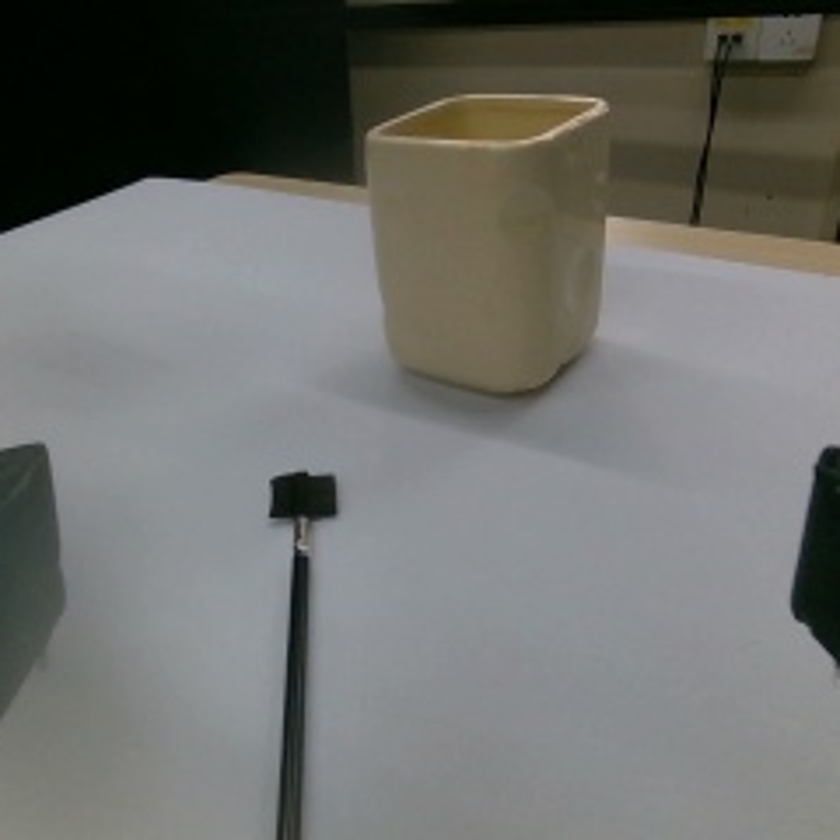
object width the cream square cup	94mm
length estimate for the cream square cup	136mm
